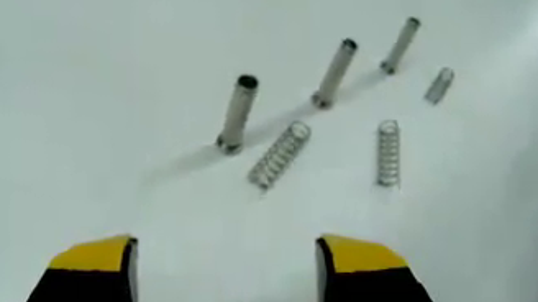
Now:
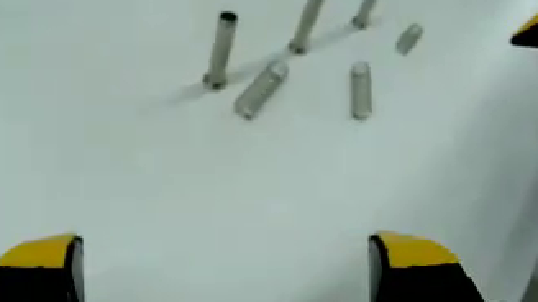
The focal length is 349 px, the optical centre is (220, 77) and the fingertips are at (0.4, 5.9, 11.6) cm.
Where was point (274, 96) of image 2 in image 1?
[295, 160]
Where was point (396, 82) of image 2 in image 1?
[425, 138]
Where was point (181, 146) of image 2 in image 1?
[189, 222]
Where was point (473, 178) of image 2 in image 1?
[499, 244]
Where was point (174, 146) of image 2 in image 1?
[182, 221]
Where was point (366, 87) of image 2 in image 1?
[394, 149]
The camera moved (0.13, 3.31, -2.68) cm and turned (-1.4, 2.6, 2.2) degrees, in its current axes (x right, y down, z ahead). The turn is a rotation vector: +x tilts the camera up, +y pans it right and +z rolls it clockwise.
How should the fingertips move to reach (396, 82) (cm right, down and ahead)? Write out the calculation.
Same point in image 1: (425, 138)
Lens distortion: too large to triangulate
Estimated depth: about 27.9 cm
Right of the camera: about 15.4 cm
Down from the camera: about 0.5 cm
Offset = (right, down, depth) - fingertips = (15.4, 0.5, 27.9) - (0.4, 5.9, 11.6) = (15.0, -5.4, 16.3) cm
Between the fingers? no
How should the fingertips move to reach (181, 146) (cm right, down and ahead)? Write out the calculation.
Same point in image 1: (189, 222)
Lens distortion: too large to triangulate
Estimated depth: about 20.4 cm
Right of the camera = (x - centre x) * depth / focal length = (181 - 220) * 20.4 / 349 = -2.3 cm
Down from the camera = (y - centre y) * depth / focal length = (146 - 77) * 20.4 / 349 = 4.0 cm
Offset = (right, down, depth) - fingertips = (-2.3, 4.0, 20.4) - (0.4, 5.9, 11.6) = (-2.7, -1.9, 8.8) cm
Between the fingers? no
